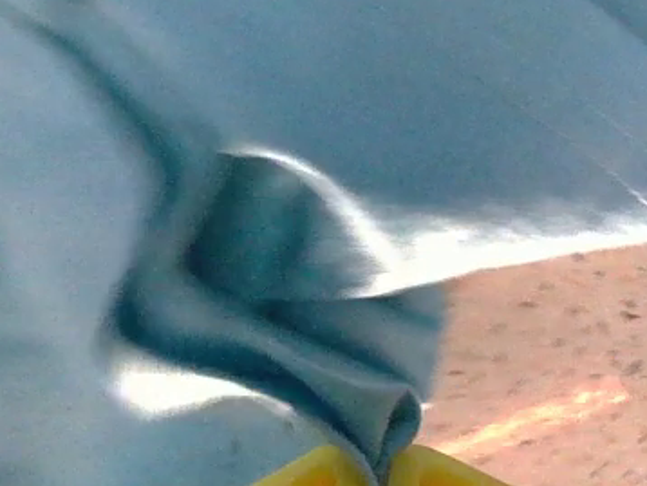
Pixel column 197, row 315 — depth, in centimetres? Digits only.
16.0
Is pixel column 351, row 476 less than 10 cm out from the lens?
yes
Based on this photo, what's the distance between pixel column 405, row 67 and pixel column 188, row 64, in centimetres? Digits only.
4.4
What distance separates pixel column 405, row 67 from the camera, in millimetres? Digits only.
134
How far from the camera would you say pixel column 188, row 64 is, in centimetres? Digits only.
14.4
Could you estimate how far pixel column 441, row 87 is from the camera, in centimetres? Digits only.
13.3
